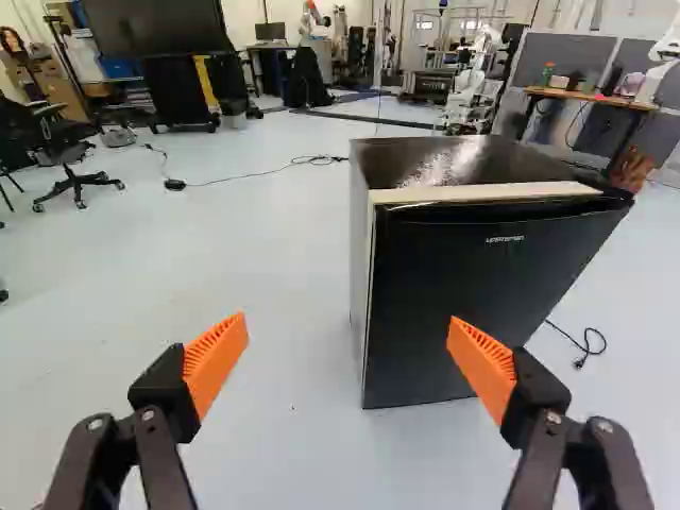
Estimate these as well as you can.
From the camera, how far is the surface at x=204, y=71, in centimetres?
approx. 369.4 centimetres
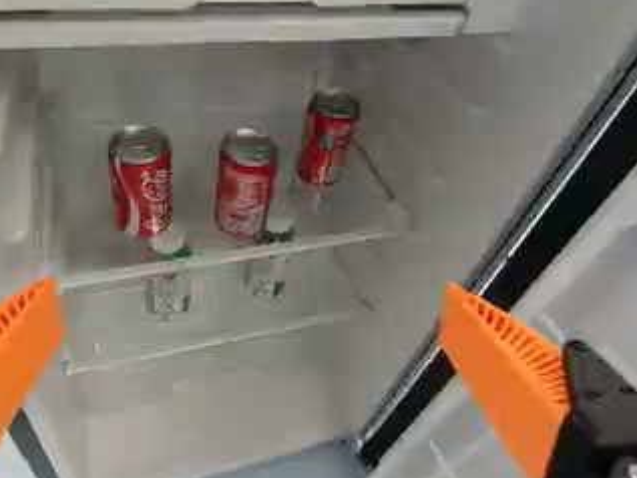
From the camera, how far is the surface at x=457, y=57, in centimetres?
approx. 44.3 centimetres
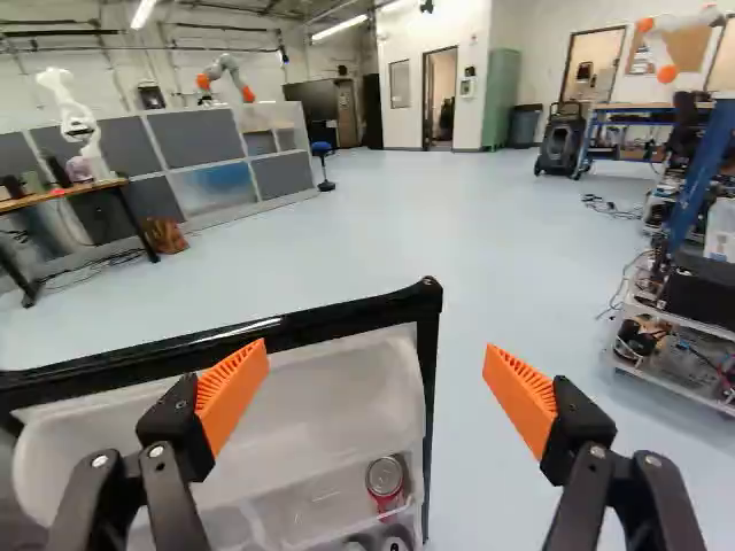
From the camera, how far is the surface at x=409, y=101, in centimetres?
approx. 686.7 centimetres
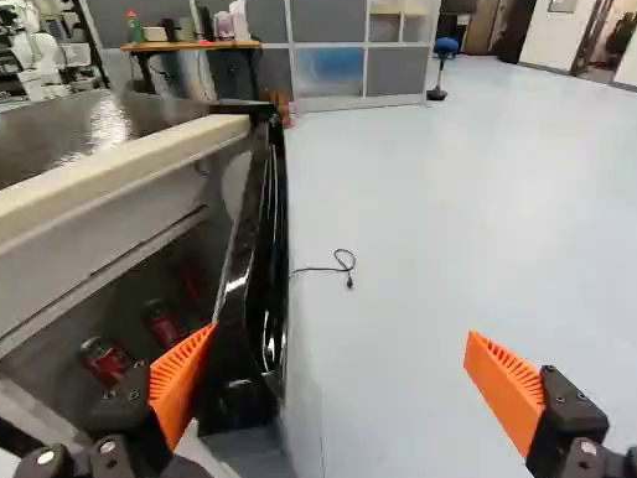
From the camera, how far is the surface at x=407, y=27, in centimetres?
approx. 354.2 centimetres
